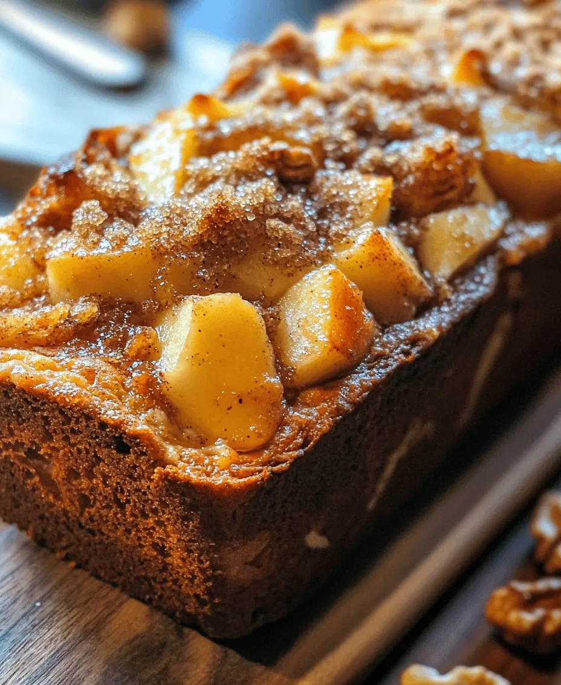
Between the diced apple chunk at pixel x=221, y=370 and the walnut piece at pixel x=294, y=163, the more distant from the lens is the walnut piece.
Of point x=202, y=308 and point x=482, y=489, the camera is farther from point x=482, y=489.
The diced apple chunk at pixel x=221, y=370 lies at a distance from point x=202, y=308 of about 12 millimetres.
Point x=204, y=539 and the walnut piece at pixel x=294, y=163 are 79 millimetres apart.
